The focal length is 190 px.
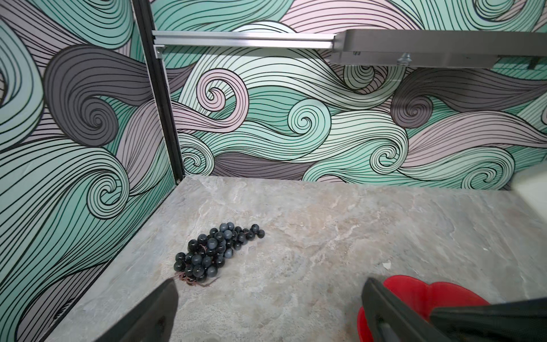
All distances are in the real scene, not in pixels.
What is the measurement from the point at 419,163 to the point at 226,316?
713 millimetres

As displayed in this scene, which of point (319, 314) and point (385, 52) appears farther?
point (385, 52)

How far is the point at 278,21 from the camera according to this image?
0.50 meters

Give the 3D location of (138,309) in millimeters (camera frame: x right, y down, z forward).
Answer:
(-49, 46, 72)

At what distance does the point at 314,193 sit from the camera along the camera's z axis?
0.60m

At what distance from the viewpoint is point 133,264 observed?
38.0cm

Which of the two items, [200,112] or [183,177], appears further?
[183,177]

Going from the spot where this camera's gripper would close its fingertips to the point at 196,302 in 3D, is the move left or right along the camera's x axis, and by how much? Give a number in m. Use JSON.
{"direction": "left", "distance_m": 0.122}

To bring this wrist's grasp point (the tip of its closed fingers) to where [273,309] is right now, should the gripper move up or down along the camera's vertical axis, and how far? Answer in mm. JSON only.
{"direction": "down", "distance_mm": 155}

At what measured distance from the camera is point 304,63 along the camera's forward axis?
543 millimetres

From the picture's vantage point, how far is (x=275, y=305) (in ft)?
1.05

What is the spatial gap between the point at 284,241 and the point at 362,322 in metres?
0.21

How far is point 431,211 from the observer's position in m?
0.54

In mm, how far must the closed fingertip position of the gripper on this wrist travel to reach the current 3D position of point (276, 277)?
300

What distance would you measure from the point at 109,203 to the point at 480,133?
1.04 metres

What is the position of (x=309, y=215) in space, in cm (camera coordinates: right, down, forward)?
(10.8, 9.9, 51.4)

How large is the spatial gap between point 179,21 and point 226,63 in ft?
0.49

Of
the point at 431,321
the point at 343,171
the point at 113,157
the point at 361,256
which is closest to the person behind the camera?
the point at 431,321

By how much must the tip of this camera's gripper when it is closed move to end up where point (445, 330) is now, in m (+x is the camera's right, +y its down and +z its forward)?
(0.124, 0.049, 0.039)

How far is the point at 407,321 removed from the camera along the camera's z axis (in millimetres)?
65

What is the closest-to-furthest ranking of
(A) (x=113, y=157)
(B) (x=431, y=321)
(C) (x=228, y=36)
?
(B) (x=431, y=321)
(A) (x=113, y=157)
(C) (x=228, y=36)

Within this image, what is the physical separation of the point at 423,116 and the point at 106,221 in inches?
35.17

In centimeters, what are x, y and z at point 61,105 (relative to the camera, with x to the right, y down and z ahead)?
(-36.5, -11.6, 33.6)

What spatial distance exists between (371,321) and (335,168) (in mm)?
623

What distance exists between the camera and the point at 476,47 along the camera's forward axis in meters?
0.37

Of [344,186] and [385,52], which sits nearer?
[385,52]

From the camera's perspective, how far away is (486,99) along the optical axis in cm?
54.7
